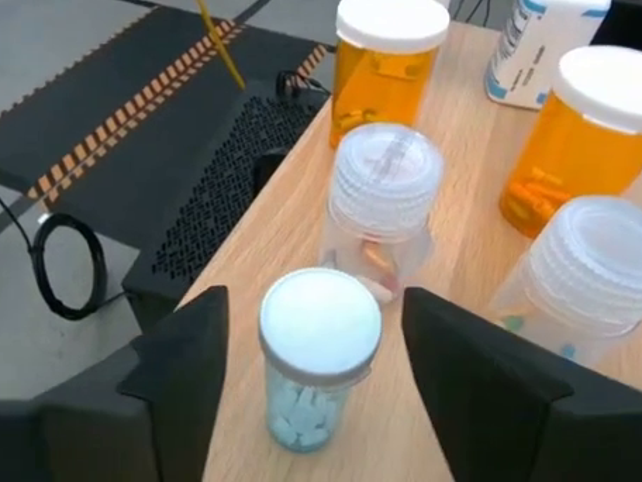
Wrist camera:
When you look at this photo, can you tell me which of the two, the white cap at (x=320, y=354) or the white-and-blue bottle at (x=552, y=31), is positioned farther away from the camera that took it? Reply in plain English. The white-and-blue bottle, by depth.
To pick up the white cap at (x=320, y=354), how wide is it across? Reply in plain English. About 1.0 inches.
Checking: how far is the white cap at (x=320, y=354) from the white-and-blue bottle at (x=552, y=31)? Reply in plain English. Close to 8.4 inches.
